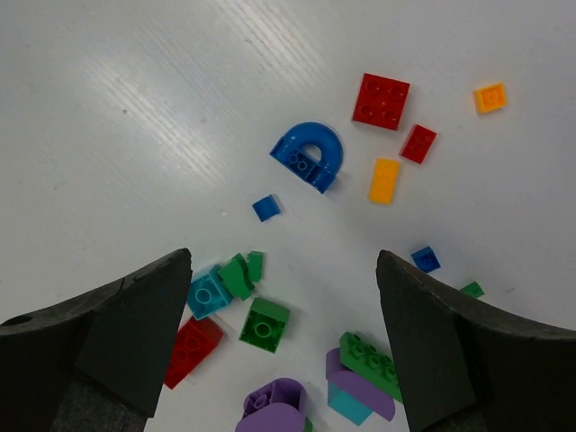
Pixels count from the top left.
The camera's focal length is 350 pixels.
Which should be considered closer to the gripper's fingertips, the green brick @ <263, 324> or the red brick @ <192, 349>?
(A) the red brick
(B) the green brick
(B) the green brick
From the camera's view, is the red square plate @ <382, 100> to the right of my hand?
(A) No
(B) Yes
(B) Yes
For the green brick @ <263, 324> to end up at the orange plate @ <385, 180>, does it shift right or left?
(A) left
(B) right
(B) right
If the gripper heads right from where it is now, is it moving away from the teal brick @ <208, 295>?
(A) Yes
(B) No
(A) Yes
